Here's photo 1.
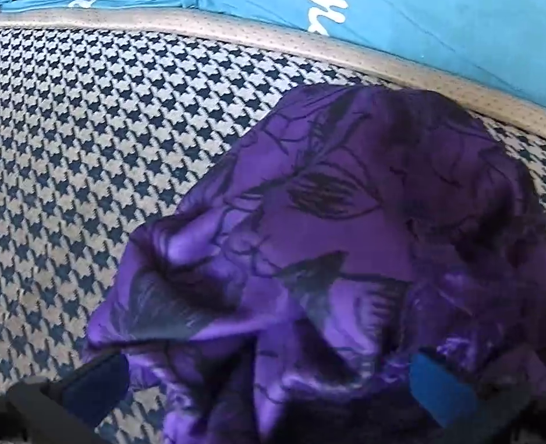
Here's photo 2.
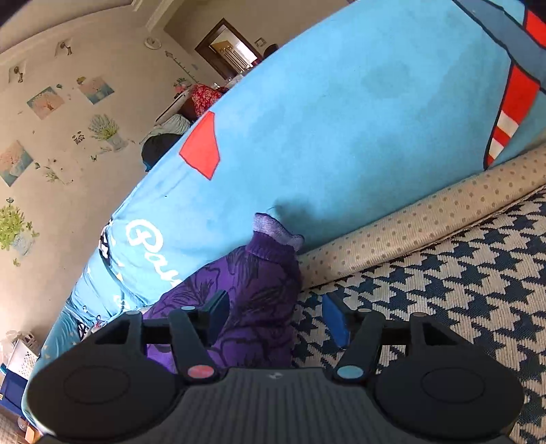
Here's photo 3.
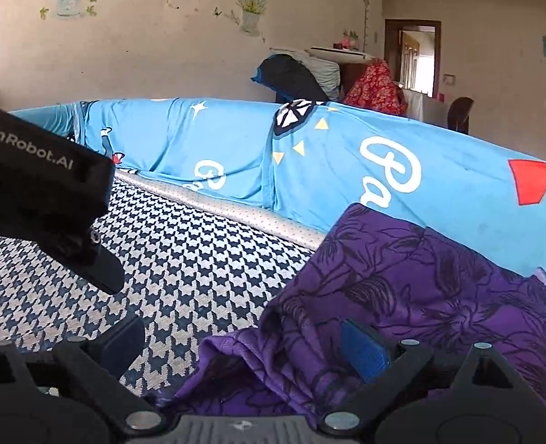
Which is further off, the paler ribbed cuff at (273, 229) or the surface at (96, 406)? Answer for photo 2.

The more distant is the paler ribbed cuff at (273, 229).

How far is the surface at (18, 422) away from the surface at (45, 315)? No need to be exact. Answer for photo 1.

approx 0.25 m

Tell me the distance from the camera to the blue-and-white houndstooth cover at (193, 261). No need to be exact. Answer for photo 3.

I'd say 0.36 m.

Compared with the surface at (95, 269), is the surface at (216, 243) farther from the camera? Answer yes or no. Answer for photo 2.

No.

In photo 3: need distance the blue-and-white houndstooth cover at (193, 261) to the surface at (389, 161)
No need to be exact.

It's about 0.26 m.

